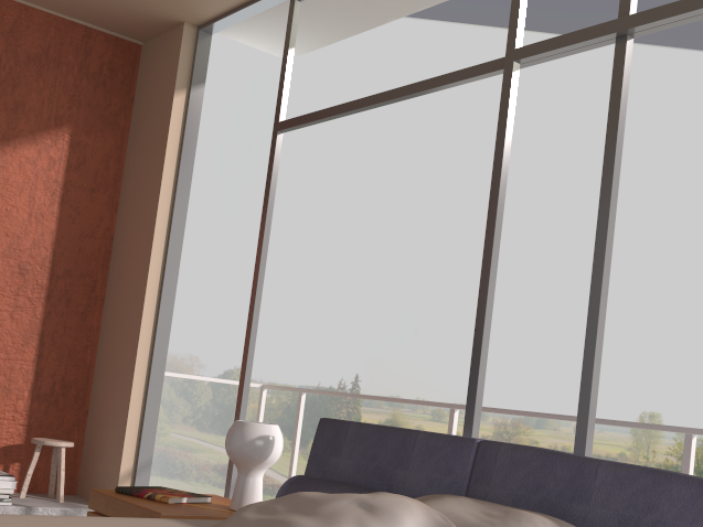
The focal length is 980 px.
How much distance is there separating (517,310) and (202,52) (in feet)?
56.9

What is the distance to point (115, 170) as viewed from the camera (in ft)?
20.6

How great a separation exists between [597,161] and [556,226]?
183 centimetres

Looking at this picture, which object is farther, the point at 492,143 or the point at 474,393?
the point at 492,143

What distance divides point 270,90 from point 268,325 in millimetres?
5589

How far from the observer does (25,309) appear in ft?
19.3

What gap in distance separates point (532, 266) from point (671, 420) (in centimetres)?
475

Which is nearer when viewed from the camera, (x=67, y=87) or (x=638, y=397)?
(x=67, y=87)

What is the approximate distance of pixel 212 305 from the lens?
22831 mm

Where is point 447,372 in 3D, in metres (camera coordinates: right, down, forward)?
(2.21, 2.50, 22.36)

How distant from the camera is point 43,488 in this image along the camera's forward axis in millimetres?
5884

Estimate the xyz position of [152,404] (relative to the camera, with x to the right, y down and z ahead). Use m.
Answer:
(-1.15, 0.82, 5.68)

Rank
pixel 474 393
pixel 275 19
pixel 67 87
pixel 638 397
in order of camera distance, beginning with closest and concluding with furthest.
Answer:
pixel 474 393, pixel 275 19, pixel 67 87, pixel 638 397

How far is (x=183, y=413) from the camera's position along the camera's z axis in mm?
22488

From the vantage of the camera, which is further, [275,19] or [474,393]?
[275,19]

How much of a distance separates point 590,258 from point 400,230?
14.7 ft

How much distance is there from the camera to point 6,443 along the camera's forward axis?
5.77 metres

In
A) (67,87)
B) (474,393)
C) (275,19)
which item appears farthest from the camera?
(67,87)

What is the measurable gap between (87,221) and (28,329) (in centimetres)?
76

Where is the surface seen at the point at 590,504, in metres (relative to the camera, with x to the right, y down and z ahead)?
(0.63, 0.63, 2.51)

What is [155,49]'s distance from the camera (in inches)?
246

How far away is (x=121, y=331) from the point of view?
5888mm

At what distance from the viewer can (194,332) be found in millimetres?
22752
